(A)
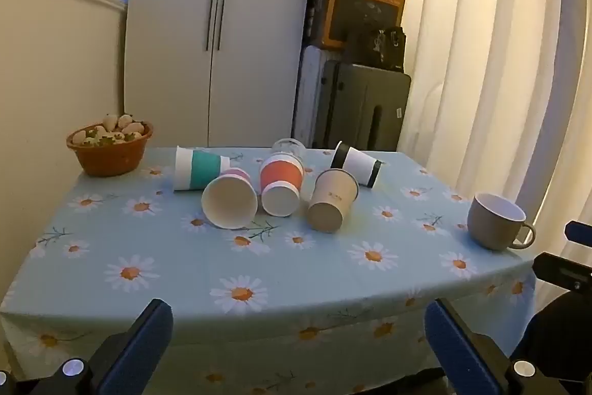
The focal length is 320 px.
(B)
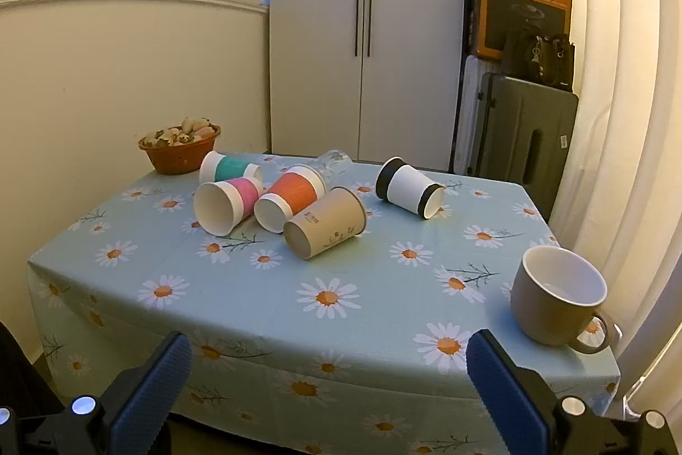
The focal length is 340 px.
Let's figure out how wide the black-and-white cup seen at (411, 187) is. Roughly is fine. ~0.06 meters
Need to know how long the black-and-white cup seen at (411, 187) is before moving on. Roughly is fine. ~0.11 meters
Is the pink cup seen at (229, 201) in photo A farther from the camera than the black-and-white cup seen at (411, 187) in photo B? nope
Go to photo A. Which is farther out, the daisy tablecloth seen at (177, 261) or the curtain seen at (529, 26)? the curtain
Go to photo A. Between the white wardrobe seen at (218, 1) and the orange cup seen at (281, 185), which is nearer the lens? the orange cup
